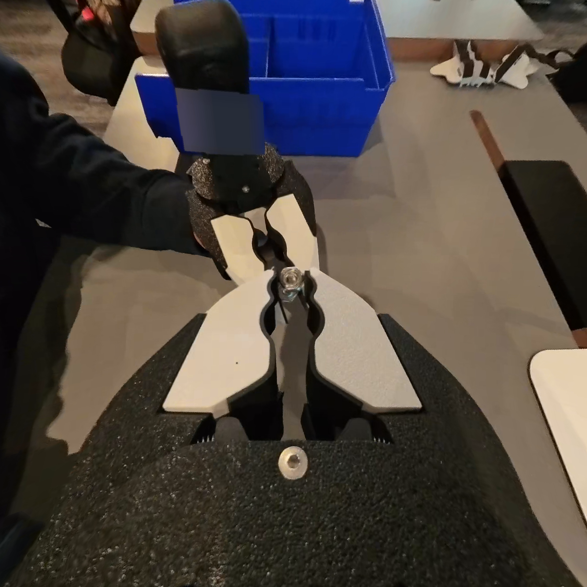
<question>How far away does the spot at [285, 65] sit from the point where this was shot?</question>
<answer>about 0.414 m</answer>
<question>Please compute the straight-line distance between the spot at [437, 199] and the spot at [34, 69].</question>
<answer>about 2.559 m</answer>
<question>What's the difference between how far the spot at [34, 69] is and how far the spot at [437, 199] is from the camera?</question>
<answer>about 1.224 m</answer>
